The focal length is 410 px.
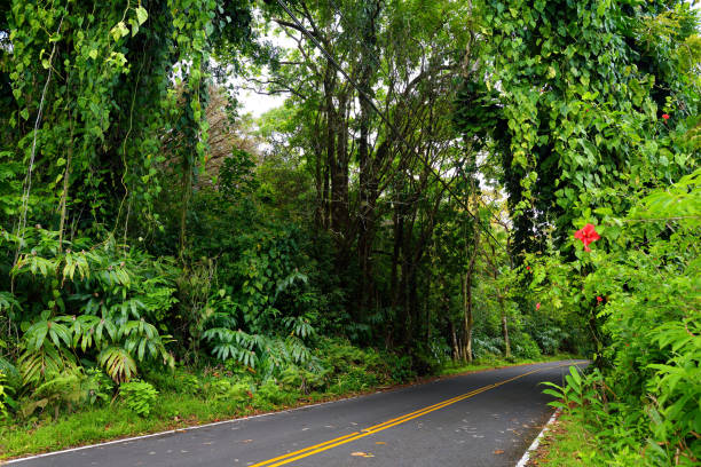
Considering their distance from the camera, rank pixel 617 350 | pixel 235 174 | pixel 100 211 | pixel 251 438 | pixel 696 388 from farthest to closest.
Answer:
pixel 235 174 > pixel 100 211 > pixel 251 438 > pixel 617 350 > pixel 696 388

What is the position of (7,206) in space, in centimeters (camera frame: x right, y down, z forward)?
(-491, -39, 593)

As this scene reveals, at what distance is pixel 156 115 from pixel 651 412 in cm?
695

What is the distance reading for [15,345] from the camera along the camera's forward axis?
222 inches

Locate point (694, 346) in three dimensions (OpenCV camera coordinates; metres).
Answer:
(1.89, 0.62, 2.27)

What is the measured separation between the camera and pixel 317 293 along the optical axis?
11445 millimetres

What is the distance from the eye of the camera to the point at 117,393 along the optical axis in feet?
20.4

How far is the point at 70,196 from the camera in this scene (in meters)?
6.78

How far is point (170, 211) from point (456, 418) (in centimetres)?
758

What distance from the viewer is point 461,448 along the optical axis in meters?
5.38

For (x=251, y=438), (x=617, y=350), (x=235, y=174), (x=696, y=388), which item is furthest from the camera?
(x=235, y=174)

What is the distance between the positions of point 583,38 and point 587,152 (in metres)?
1.79

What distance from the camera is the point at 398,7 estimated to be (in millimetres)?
11117

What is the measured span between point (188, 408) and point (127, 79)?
18.0 ft

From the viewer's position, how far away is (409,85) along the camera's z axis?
467 inches

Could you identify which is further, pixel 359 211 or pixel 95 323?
pixel 359 211

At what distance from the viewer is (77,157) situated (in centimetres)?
623

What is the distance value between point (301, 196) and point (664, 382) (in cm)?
1071

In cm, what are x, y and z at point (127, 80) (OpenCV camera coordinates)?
(-371, -255, 690)

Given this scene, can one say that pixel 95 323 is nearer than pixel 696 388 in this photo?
No

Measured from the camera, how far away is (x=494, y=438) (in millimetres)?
5988

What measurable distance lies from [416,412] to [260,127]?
13309 mm

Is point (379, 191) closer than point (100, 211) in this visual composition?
No
